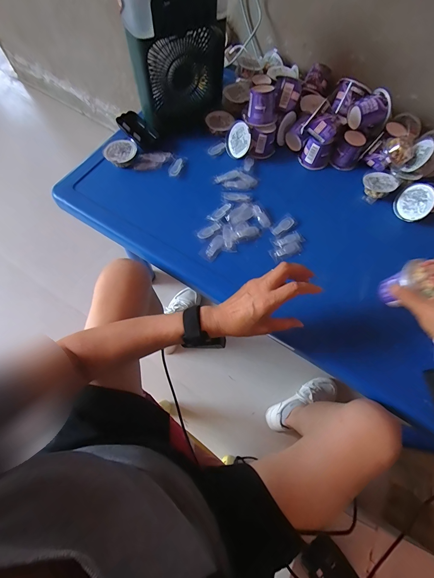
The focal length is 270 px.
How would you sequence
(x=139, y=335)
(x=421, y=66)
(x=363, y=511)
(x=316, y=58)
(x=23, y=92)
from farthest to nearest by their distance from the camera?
1. (x=23, y=92)
2. (x=363, y=511)
3. (x=316, y=58)
4. (x=421, y=66)
5. (x=139, y=335)

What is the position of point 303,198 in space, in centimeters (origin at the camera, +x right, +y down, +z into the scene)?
(19.4, -20.3, 60.8)

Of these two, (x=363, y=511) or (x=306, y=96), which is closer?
(x=306, y=96)

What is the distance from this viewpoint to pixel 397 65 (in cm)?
58.6

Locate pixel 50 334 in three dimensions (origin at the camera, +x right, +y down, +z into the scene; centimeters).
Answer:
(-100.0, 27.2, 162.1)

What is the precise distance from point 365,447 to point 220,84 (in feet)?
2.506

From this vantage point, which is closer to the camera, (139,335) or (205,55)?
(139,335)

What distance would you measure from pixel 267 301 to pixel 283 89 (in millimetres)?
502

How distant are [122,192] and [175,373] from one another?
1.922ft

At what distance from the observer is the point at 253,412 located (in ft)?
2.822

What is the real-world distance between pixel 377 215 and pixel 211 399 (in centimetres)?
70.8

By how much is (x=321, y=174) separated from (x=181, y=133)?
0.345m

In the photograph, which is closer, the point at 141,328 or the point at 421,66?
the point at 141,328

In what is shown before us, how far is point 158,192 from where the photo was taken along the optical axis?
630mm

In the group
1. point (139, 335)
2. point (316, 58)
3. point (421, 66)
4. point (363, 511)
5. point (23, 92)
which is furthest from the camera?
point (23, 92)

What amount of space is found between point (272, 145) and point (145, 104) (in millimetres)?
291

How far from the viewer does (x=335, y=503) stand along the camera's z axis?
0.378 metres

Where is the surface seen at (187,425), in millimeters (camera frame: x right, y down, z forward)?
(-93, 435, 862)

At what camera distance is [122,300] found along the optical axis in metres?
0.482

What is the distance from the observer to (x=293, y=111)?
0.614 metres

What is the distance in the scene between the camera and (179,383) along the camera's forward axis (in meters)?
0.905

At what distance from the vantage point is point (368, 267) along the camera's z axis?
63.0cm

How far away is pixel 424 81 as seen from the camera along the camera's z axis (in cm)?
56.8
